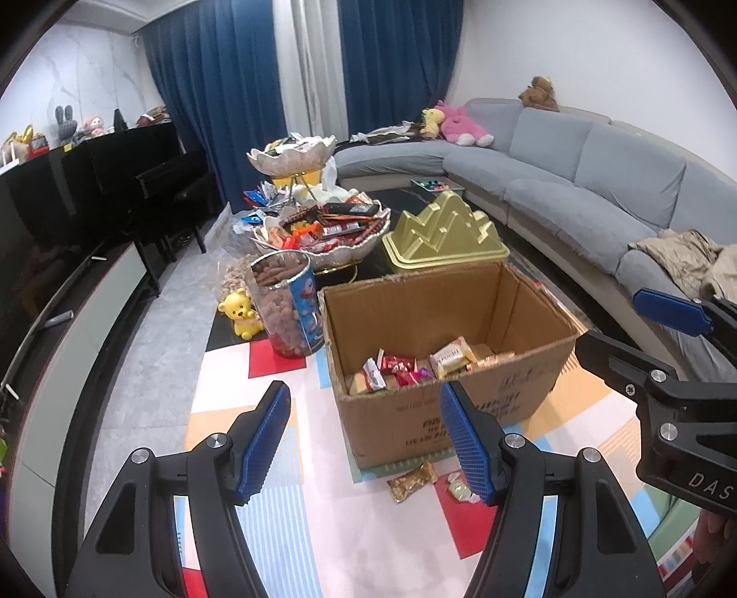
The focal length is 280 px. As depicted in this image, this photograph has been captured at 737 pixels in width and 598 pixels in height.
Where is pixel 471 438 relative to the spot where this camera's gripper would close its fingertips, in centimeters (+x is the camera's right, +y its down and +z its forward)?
(3.3, 0.4, -5.3)

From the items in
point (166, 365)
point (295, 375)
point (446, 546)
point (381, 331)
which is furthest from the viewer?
point (166, 365)

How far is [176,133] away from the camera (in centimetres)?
174.3

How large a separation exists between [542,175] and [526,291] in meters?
1.470

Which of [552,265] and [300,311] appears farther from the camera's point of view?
[552,265]

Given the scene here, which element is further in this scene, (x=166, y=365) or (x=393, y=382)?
(x=166, y=365)

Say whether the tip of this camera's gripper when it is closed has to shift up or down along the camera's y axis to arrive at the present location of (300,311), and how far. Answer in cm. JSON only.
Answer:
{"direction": "up", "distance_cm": 3.7}

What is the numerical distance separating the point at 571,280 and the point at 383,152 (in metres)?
1.387

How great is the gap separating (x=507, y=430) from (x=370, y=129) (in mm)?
2620

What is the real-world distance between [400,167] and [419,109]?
1073mm

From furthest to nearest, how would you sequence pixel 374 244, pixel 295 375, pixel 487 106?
pixel 487 106
pixel 374 244
pixel 295 375

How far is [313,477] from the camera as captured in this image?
281mm

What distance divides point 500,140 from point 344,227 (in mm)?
2032

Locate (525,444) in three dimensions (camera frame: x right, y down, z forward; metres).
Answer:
(0.048, 0.039, 0.069)

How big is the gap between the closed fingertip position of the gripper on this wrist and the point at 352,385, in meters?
0.227

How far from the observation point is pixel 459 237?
0.405 m

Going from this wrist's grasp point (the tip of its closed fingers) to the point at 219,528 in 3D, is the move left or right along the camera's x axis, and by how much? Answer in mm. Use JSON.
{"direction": "left", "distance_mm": 33}

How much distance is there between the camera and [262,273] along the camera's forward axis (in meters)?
0.400

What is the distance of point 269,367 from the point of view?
412 mm

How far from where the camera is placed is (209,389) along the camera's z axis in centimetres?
38.3

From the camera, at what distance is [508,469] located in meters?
0.064

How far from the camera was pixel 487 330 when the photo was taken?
384mm

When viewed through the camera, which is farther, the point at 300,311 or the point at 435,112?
the point at 435,112

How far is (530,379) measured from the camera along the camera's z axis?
8.83 inches

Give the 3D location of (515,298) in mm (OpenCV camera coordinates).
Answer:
(182, -17, 310)

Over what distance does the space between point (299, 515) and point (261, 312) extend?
0.263m

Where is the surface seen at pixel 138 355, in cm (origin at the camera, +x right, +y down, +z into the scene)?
(-106.9, 20.2, 101.2)
